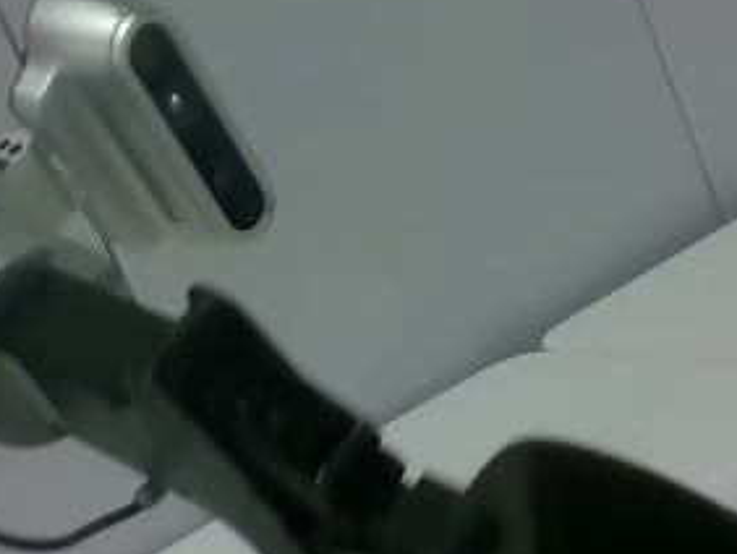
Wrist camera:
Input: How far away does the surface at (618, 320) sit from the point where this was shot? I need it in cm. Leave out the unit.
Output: 94.1
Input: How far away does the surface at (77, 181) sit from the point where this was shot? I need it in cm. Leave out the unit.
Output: 57.5
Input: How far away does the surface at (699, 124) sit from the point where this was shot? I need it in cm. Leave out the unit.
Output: 104.6
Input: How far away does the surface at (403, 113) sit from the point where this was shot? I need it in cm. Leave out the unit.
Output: 94.2
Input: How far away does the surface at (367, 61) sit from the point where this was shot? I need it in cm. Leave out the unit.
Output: 93.0
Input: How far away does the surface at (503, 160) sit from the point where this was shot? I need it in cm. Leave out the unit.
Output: 97.6
